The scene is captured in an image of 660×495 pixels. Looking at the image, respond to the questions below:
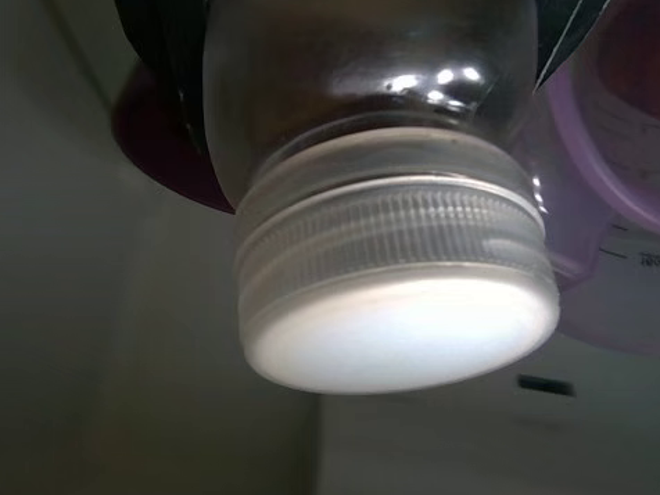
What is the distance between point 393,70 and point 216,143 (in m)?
0.03

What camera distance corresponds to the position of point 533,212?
0.07 m

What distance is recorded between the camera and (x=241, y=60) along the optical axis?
65mm

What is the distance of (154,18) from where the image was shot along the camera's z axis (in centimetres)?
6.6

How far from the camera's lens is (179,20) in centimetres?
6.6

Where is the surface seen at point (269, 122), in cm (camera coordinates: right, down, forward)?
(-0.7, -1.5, 6.4)

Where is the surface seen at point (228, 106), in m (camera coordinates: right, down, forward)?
(-0.013, -0.018, 0.068)

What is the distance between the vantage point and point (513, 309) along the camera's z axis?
0.06 m

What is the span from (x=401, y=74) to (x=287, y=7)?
0.01 m

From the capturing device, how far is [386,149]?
59 millimetres

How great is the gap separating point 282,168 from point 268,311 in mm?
16

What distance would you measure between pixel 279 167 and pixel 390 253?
0.02 meters

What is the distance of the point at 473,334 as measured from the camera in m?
0.07

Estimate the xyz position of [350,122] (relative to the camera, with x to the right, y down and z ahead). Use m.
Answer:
(0.002, -0.014, 0.060)

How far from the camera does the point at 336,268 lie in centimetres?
5.7

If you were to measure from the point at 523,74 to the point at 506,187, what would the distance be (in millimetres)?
18

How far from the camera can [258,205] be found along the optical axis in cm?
6.3
